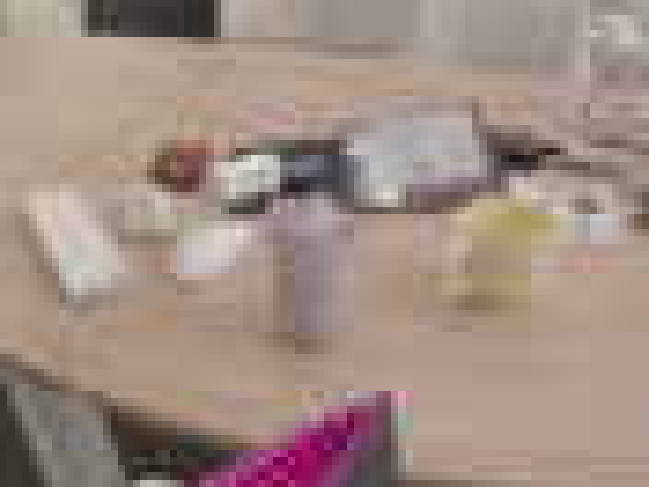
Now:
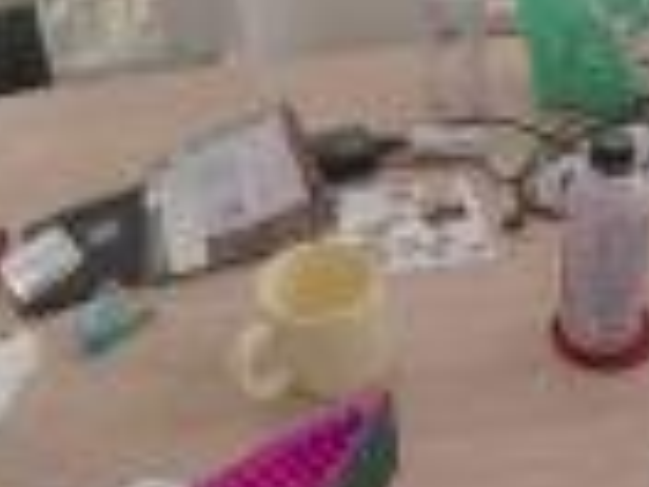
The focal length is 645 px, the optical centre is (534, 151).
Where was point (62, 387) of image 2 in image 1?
[270, 266]
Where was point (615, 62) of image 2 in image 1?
out of view
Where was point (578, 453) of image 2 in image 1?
out of view
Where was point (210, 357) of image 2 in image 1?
[404, 266]
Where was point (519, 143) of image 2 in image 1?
out of view
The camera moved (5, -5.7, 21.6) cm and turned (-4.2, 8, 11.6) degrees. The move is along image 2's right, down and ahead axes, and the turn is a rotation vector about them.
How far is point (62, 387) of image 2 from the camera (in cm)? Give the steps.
Same point in image 1: (270, 266)
Lens distortion: too large to triangulate
Depth by eye ≈ 40.5 cm
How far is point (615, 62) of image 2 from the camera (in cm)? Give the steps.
Same point in image 1: out of view, so can't triangulate
Depth by eye ≈ 83.2 cm
